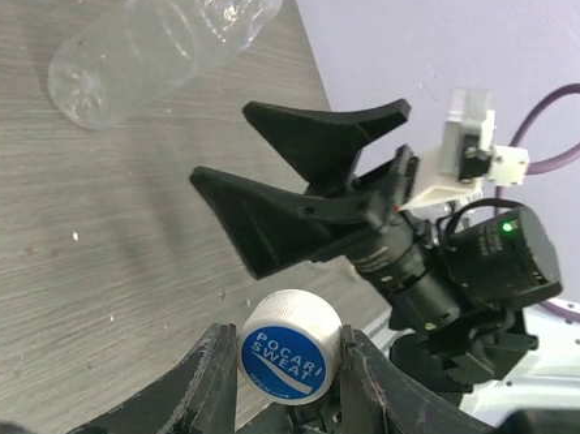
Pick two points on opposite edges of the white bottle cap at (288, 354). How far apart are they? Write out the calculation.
True size ≈ 3.2 cm
Opposite edges: (286, 403), (291, 289)
Size in pixels = √((291 − 286)² + (403 − 289)²) = 114 px
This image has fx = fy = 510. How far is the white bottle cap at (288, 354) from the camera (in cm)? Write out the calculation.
Depth = focal length × true size ÷ size in pixels = 510 × 3.2 ÷ 114 = 14.3 cm
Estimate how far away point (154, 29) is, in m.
0.312
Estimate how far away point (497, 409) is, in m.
0.482
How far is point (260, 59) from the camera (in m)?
0.634
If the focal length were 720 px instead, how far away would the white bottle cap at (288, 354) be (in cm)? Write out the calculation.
Depth = focal length × true size ÷ size in pixels = 720 × 3.2 ÷ 114 = 20.2 cm
